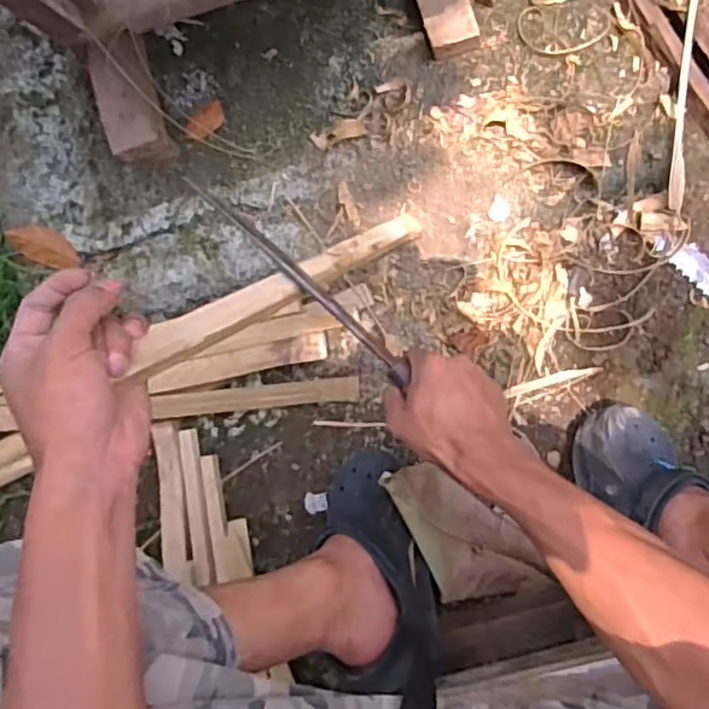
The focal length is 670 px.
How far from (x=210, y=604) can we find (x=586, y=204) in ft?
1.80

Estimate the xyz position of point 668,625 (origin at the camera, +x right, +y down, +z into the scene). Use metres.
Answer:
(0.179, 0.151, 0.386)

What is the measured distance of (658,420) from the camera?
29.69 inches

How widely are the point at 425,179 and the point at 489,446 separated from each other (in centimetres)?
38.4

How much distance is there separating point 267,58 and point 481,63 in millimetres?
264

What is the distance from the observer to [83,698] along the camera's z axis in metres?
0.37

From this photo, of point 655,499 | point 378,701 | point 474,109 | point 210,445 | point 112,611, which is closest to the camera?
point 112,611

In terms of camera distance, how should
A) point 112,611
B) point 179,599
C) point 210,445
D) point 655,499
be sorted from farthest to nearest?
point 210,445
point 655,499
point 179,599
point 112,611

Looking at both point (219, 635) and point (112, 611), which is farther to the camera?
point (219, 635)

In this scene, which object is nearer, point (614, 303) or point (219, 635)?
point (219, 635)

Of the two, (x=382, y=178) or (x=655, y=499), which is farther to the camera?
(x=382, y=178)

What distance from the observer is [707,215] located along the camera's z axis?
721 millimetres

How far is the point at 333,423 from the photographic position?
2.725 ft

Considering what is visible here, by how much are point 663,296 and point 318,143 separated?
44.4cm

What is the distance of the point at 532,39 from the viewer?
72.7 centimetres

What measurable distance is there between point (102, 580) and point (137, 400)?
0.10 meters

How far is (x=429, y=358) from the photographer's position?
54.2 centimetres

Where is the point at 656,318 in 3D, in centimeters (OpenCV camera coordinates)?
(35.1, -4.3, 74.4)

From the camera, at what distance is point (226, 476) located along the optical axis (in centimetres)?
88.0

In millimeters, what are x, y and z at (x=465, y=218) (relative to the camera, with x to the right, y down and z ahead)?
(132, -161, 760)

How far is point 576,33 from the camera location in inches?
28.05

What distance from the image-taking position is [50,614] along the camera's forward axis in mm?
381

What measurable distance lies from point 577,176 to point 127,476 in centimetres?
55.7
